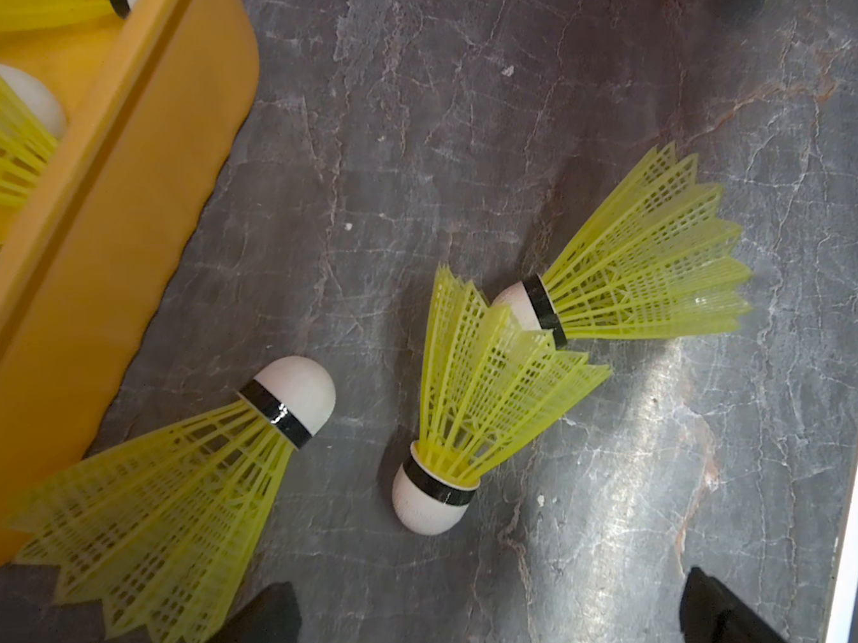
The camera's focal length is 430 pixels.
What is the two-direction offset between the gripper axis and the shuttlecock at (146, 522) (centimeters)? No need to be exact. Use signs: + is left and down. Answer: [+9, -1]
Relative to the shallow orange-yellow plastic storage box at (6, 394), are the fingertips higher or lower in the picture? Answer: lower
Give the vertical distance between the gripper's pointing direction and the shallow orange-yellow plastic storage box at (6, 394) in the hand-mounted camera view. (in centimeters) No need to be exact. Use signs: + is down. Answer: -3
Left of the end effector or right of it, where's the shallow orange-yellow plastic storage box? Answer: left
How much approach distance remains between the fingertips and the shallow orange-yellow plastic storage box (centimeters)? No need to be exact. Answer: 3
